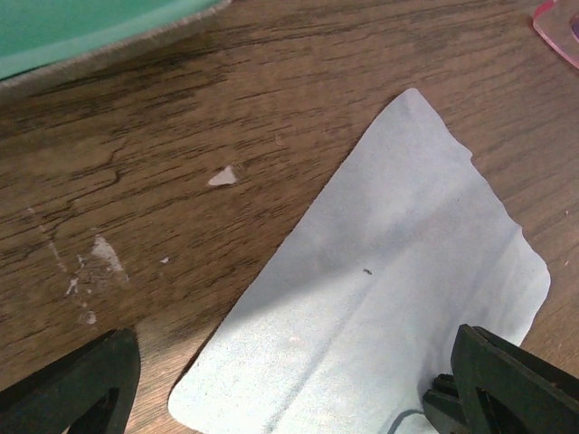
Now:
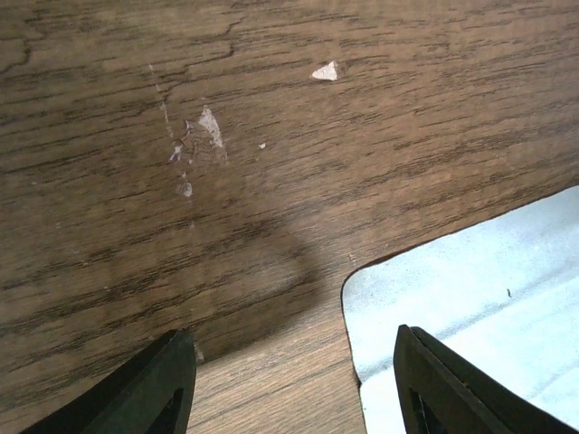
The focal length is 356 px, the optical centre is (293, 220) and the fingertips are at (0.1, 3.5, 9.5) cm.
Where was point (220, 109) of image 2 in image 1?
[114, 235]
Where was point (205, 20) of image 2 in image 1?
[85, 153]
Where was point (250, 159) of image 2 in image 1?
[153, 275]
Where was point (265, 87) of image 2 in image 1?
[159, 204]
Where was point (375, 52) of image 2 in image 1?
[274, 148]
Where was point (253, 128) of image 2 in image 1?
[153, 246]
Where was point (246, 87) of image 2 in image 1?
[139, 208]
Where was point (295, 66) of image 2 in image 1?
[189, 178]
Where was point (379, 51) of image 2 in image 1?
[278, 146]
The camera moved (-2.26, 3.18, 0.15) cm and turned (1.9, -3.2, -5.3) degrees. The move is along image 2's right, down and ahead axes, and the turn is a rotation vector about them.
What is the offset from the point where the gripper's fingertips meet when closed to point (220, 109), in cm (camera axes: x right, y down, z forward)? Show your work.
In image 1: (114, 235)
Lens distortion: small
Corrected for the turn = (114, 235) rotated by (-1.9, 3.2, 5.3) degrees = (137, 231)
Parallax in y = 231 − 109 = 122 px
Pixels from centre = 231 − 220 = 11 px
Depth = (focal length × move down − pixels from centre × move ahead) / parallax = (356 × 3.18 − 11 × 0.15) / 122 = (1132.08 − 1.65) / 122 = 1130.43 / 122 = 9.3 cm
Right of the camera = (x − centre x) × depth / focal length = (220 − 293) × 9.3 / 356 = -1.9 cm
Down from the camera = (y − centre y) × depth / focal length = (109 − 220) × 9.3 / 356 = -2.9 cm
From the fingertips = (right, down, depth) − fingertips = (-1.9, -2.9, 9.3) − (0.1, 3.5, 9.5) = (-2.0, -6.4, -0.2) cm
Would closing now pinch that exact spot? no
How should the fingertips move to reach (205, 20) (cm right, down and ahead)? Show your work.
In image 1: (85, 153)
Lens distortion: small
Corrected for the turn = (85, 153) rotated by (-1.9, 3.2, 5.3) degrees = (118, 150)
Parallax in y = 150 − 20 = 130 px
Pixels from centre = 150 − 220 = -70 px
Depth = (focal length × move down − pixels from centre × move ahead) / parallax = (356 × 3.18 − (-70) × 0.15) / 130 = (1132.08 − (-10.5)) / 130 = 1142.58 / 130 = 8.8 cm
Right of the camera = (x − centre x) × depth / focal length = (205 − 293) × 8.8 / 356 = -2.2 cm
Down from the camera = (y − centre y) × depth / focal length = (20 − 220) × 8.8 / 356 = -4.9 cm
From the fingertips = (right, down, depth) − fingertips = (-2.2, -4.9, 8.8) − (0.1, 3.5, 9.5) = (-2.3, -8.4, -0.7) cm
Would closing now pinch that exact spot? no
